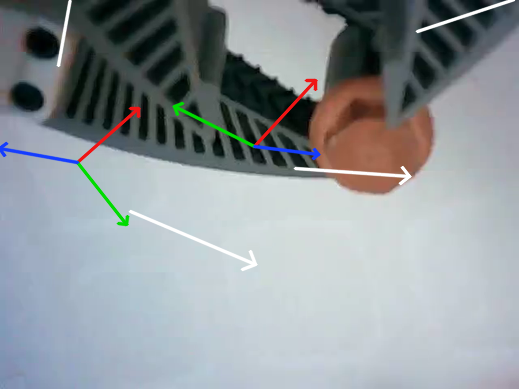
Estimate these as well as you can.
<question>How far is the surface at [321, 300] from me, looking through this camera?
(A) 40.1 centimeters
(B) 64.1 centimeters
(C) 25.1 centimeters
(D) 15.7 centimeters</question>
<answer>C</answer>
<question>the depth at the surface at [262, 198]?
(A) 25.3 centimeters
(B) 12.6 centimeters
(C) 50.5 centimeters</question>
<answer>A</answer>
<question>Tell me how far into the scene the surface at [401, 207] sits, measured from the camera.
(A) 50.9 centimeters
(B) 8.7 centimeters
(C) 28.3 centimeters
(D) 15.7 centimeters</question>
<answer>C</answer>
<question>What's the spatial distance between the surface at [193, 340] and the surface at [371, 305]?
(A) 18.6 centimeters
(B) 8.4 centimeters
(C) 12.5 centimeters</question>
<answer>C</answer>
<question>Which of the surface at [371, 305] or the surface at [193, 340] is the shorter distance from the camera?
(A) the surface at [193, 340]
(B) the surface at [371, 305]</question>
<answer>A</answer>
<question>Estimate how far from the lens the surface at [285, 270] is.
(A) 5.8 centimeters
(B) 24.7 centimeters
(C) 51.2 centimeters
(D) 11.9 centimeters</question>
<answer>B</answer>
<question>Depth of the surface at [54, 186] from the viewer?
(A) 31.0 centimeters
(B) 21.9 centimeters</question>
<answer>B</answer>
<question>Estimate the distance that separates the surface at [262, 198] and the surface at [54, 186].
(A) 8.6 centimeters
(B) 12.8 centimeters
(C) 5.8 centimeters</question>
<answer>B</answer>
